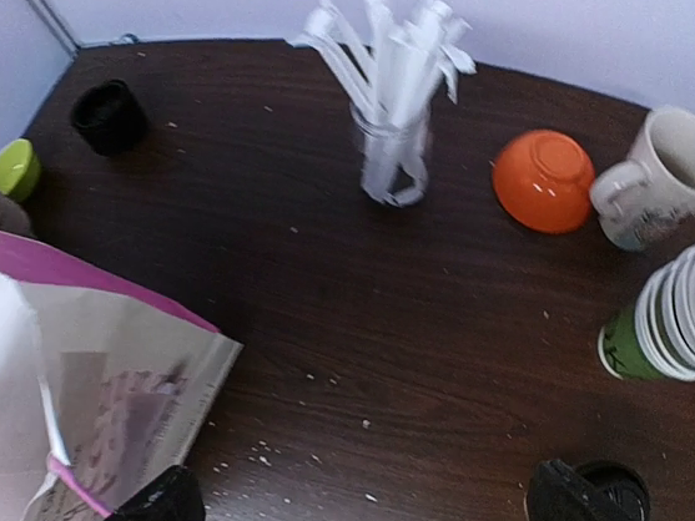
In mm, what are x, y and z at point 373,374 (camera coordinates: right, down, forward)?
(23, 103, 374)

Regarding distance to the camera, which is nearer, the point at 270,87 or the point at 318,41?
the point at 318,41

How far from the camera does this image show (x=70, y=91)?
0.60 meters

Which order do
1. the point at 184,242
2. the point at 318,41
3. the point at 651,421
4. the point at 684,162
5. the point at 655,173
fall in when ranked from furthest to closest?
the point at 184,242 → the point at 651,421 → the point at 684,162 → the point at 655,173 → the point at 318,41

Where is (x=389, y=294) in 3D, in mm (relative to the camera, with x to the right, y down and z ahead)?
(40, 32, 399)

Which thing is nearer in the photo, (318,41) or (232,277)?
(318,41)

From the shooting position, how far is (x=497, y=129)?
1.491ft

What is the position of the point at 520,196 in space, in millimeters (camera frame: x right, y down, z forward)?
(170, -64, 390)

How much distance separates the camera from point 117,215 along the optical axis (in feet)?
1.57

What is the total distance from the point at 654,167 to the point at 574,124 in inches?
7.88

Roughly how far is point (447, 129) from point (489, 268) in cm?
17.4

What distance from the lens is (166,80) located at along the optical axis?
1.844 ft

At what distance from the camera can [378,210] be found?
433 mm

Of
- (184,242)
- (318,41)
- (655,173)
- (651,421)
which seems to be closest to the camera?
(318,41)

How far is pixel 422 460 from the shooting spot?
339mm

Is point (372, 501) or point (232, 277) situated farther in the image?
point (232, 277)

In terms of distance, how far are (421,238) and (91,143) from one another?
445 millimetres

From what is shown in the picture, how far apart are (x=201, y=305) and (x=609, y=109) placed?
546mm

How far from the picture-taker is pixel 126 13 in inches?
22.85

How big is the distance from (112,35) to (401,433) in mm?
812

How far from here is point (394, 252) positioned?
41.4 cm

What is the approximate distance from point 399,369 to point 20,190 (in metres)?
0.58

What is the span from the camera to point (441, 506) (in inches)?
12.66
